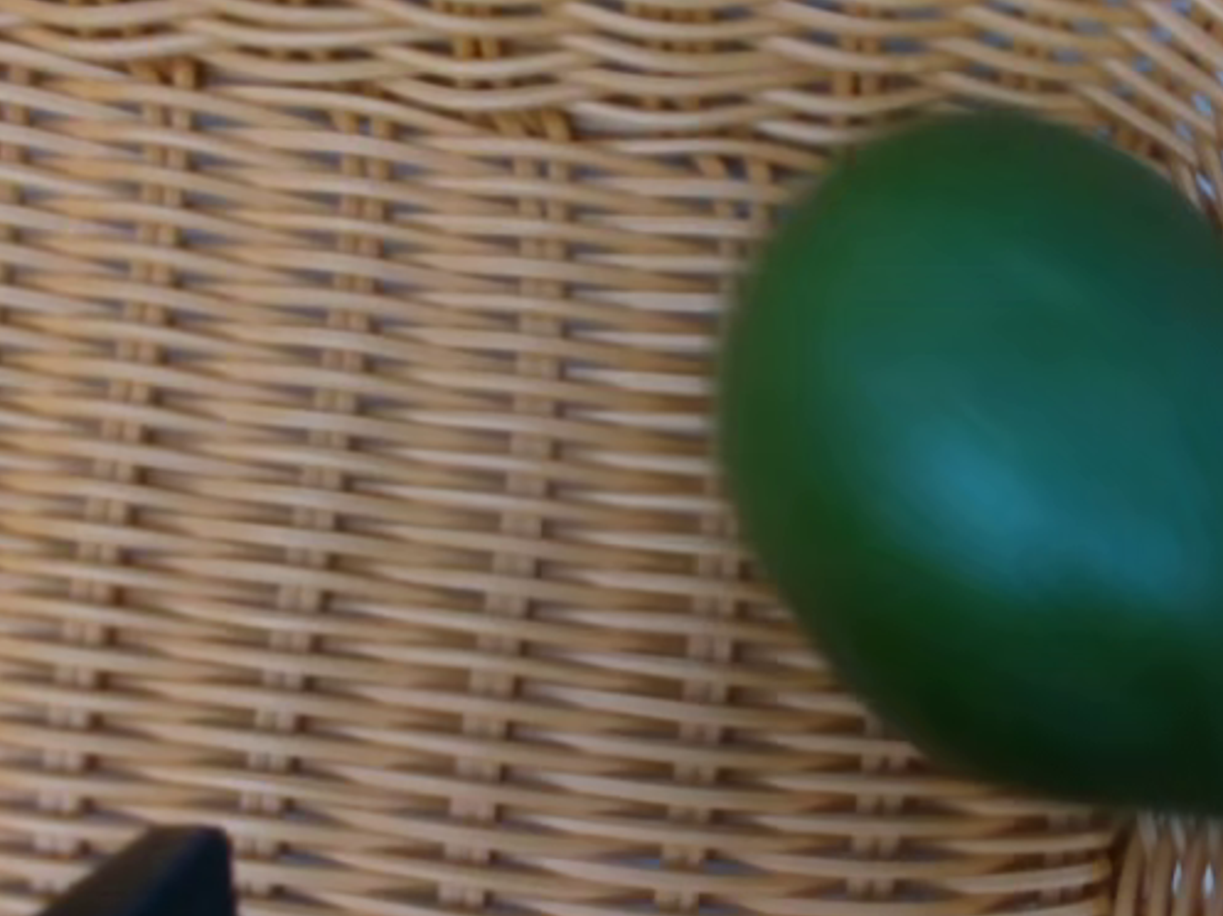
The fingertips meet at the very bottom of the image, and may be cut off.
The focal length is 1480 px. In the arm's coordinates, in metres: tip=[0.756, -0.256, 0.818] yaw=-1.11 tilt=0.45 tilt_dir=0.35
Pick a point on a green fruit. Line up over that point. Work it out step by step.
Green fruit: at (1044, 469)
Going straight down, the gripper lands at: (704, 792)
Error right in the picture ≈ 0.029 m
Error up in the picture ≈ 0.036 m
Picture right, in the arm's axes = (cos(yaw), sin(yaw)) = (cos(-1.11), sin(-1.11)) = (0.445, -0.896)
Picture up, in the arm's axes = (-sin(yaw), cos(yaw)) = (0.896, 0.445)
Move = error right × picture right + error up × picture up = 0.029 × (0.445, -0.896) + 0.036 × (0.896, 0.445) = (0.045, -0.010) m
New position = tip + move = (0.756, -0.256) + (0.045, -0.010) = (0.801, -0.266) m
Distance to move = √(0.045² + (-0.010)²) = 0.046 m
Lined up already (within 0.02 m)? 0.046 ≥ 0.02, so no
